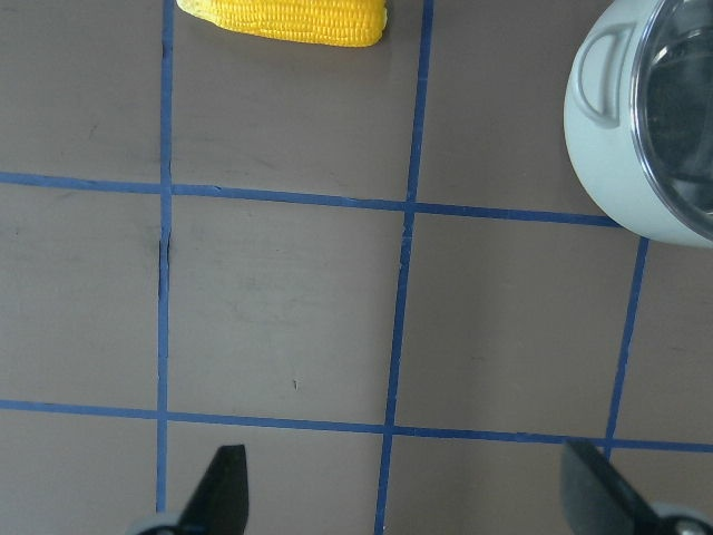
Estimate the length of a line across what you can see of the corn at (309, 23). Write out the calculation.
Real span ≈ 15.2 cm
Opposite edges: (213, 23), (386, 23)
Span in the image = 386 - 213 = 173 px
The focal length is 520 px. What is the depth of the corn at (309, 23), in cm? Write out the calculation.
Depth = focal length · real span / span in the image = 520 · 15.2 / 173 = 45.7 cm
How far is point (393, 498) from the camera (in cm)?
56.6
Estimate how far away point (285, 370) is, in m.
0.538
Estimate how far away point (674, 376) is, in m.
0.546
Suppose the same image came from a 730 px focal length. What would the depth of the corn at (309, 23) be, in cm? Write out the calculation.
Depth = focal length · real span / span in the image = 730 · 15.2 / 173 = 64.1 cm
